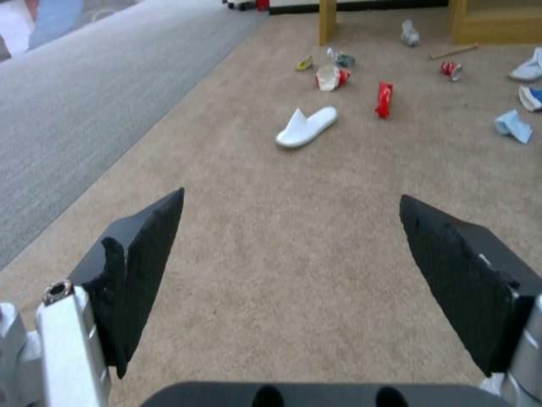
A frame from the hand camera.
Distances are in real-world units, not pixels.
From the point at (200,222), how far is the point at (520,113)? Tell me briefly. Somewhere around 105.4 centimeters.
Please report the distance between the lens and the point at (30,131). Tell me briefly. Somewhere near 132.6 centimeters.
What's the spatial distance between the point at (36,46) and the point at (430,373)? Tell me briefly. About 346.9 centimeters, straight-line.
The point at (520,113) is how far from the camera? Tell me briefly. Looks like 89.6 centimeters.
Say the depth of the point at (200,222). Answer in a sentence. It's 76.1 centimeters away.
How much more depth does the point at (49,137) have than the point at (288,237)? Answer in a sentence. The point at (49,137) is 56.6 centimeters farther back.
